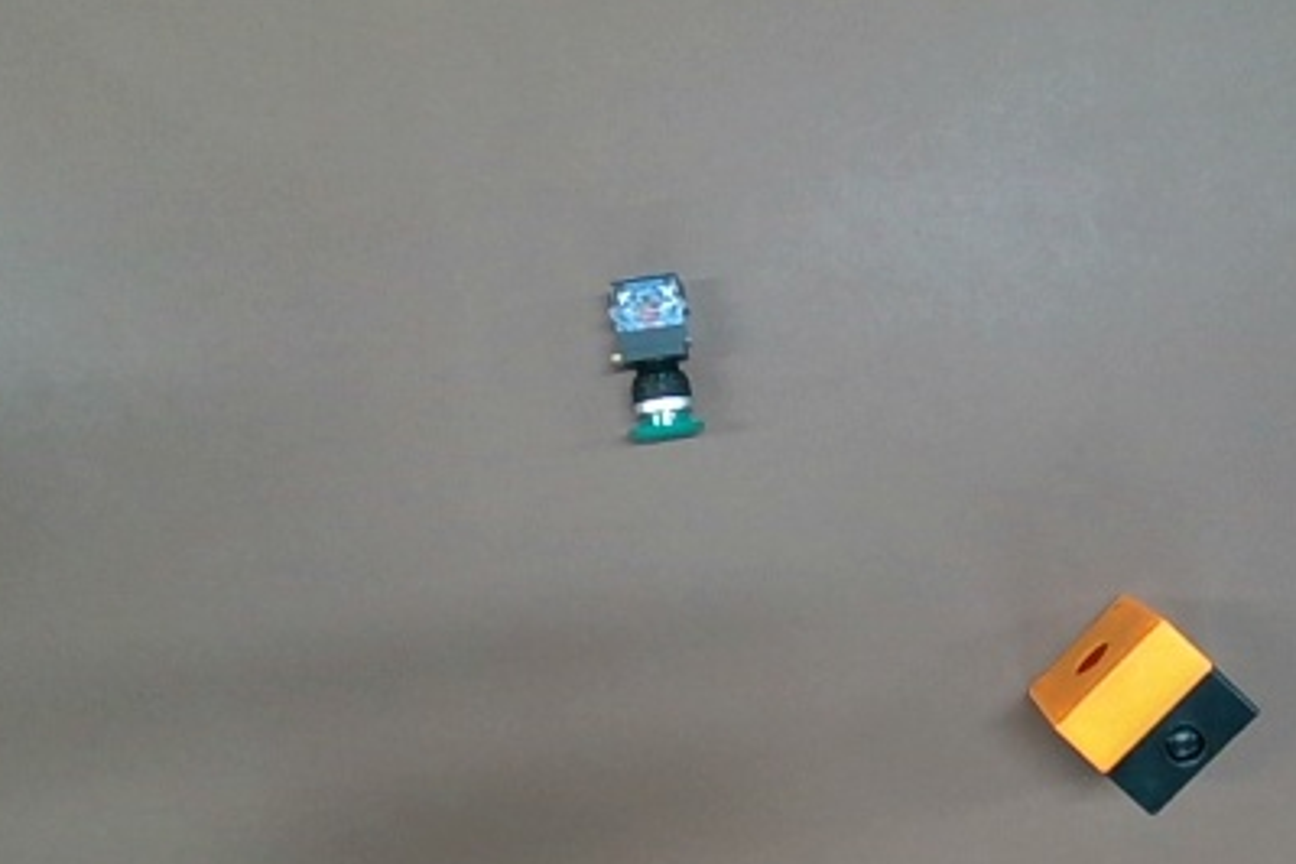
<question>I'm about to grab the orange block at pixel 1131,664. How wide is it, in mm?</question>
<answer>Side to side, the width of the orange block at pixel 1131,664 is about 71 millimetres.</answer>
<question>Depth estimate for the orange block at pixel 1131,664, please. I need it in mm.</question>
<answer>The camera is separated from the orange block at pixel 1131,664 by 584 millimetres.</answer>
